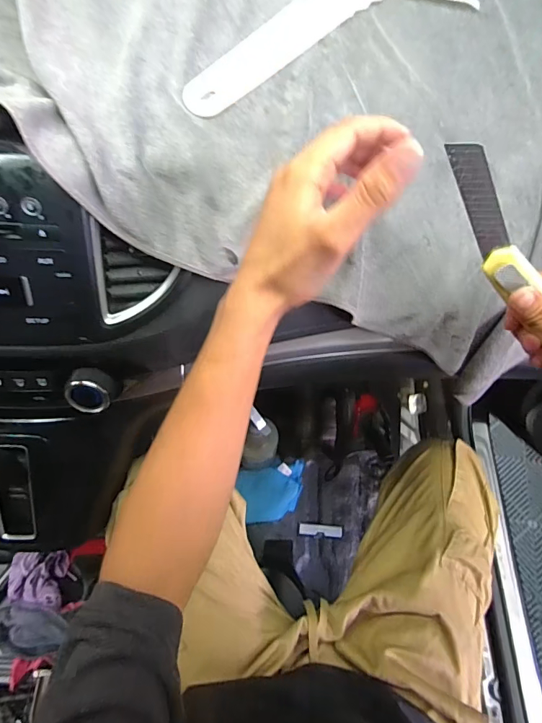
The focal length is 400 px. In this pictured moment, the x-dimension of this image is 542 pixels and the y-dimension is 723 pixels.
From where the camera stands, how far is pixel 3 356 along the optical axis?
35.8cm

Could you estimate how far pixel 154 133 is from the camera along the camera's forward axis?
302 mm

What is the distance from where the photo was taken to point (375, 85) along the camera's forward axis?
341mm

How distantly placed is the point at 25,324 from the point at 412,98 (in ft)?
1.25

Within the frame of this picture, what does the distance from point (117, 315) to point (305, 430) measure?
522 mm

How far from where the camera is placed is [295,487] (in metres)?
0.89

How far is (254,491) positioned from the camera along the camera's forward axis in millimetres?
871

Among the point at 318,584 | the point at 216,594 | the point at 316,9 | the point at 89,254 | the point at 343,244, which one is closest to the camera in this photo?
the point at 343,244

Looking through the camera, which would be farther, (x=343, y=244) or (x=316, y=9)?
(x=316, y=9)

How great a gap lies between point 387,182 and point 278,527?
81.4 centimetres

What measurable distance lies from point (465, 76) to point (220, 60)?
0.21 m

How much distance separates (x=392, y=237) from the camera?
1.110 ft

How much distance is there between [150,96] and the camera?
310mm

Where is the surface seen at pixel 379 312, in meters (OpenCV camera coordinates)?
(0.098, -0.044, 0.363)

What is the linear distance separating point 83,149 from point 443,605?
60.0 centimetres

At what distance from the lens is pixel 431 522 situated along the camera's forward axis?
21.62 inches

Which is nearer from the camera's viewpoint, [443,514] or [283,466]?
[443,514]

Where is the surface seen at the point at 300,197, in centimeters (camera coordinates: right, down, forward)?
(1.6, -9.2, 22.6)

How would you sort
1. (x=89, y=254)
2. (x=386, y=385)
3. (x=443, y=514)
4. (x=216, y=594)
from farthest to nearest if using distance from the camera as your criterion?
(x=386, y=385) > (x=443, y=514) > (x=216, y=594) > (x=89, y=254)

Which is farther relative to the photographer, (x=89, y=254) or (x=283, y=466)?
(x=283, y=466)

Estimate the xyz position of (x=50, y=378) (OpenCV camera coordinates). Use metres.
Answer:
(-0.206, 0.016, 0.376)

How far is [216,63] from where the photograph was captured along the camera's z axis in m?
0.33

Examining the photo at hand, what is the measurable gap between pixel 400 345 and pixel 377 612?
0.34 meters
